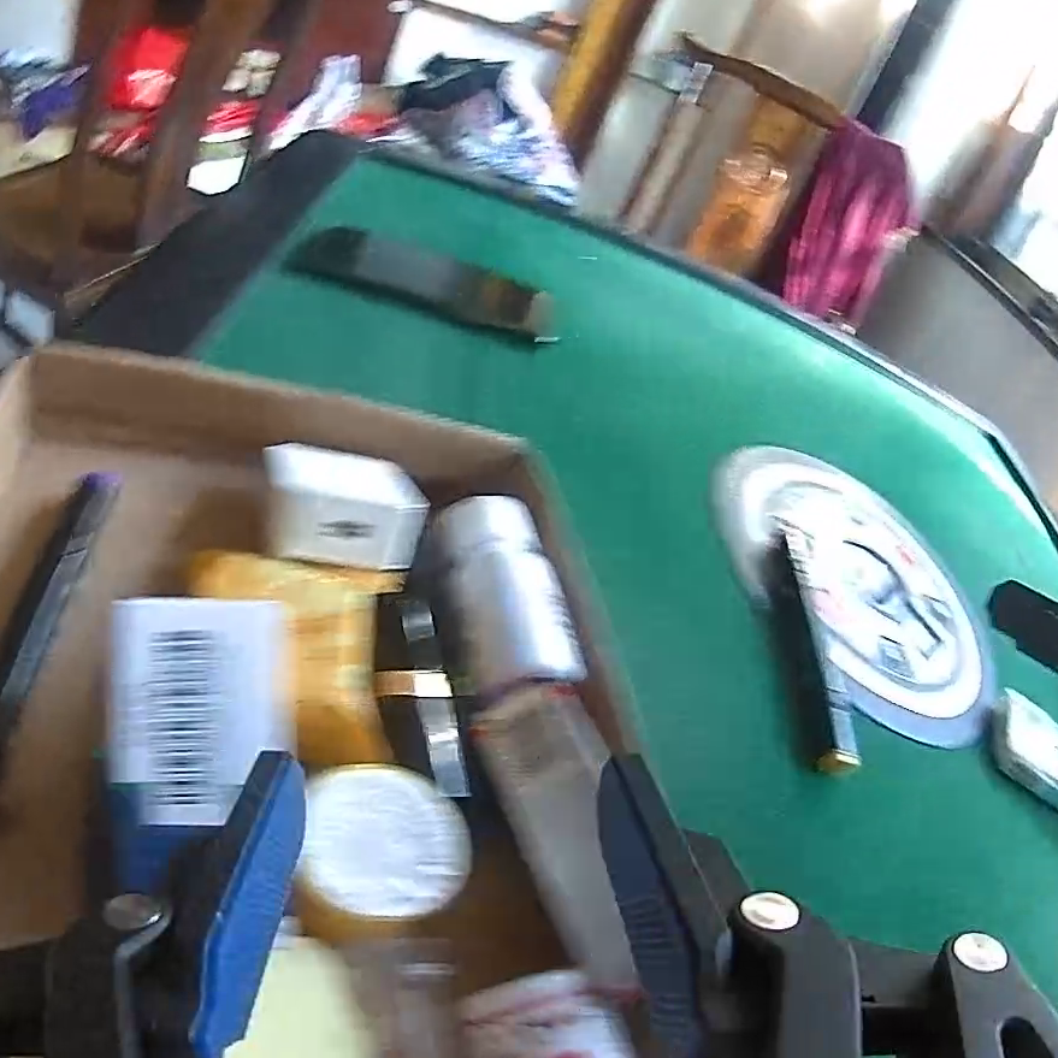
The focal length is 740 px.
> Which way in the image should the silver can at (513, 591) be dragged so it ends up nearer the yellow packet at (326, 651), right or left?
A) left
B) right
A
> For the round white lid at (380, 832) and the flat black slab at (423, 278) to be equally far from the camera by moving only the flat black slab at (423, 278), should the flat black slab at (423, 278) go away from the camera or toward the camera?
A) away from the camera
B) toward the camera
B
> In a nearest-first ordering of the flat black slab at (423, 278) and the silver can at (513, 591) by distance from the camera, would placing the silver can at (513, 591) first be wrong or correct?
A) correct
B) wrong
A
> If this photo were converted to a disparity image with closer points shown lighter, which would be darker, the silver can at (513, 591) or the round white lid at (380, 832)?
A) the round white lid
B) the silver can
B
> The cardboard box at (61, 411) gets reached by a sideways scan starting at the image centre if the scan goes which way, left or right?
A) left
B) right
A
